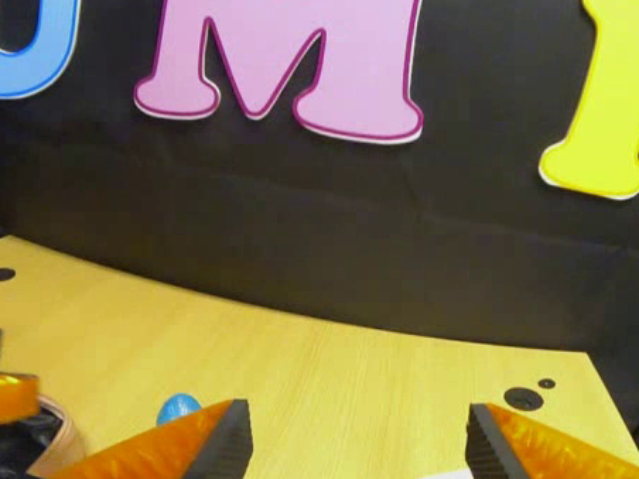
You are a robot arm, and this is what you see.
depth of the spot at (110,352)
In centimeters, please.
Approximately 52 centimeters.
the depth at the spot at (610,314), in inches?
It's 23 inches away.
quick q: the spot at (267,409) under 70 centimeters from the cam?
Yes.
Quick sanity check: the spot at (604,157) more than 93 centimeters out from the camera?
No.
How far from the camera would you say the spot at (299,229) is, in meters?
I'd say 0.60 meters.
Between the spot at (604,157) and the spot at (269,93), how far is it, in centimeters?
It's about 43 centimeters.
